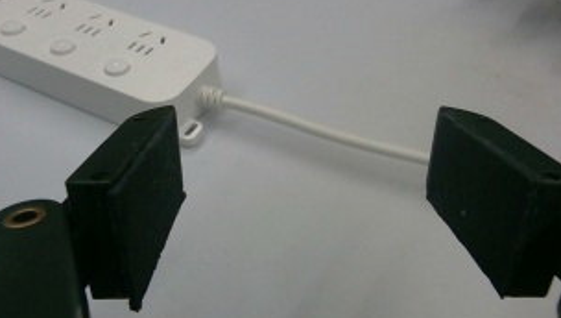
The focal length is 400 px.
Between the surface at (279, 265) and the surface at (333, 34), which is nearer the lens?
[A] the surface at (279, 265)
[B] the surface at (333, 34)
A
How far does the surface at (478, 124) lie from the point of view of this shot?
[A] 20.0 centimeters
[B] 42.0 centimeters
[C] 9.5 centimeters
C
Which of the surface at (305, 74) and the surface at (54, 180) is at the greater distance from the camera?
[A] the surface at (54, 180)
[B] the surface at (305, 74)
B
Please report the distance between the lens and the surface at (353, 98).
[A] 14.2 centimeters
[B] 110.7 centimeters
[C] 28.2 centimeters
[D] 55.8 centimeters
C
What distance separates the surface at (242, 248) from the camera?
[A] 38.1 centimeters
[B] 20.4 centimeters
B
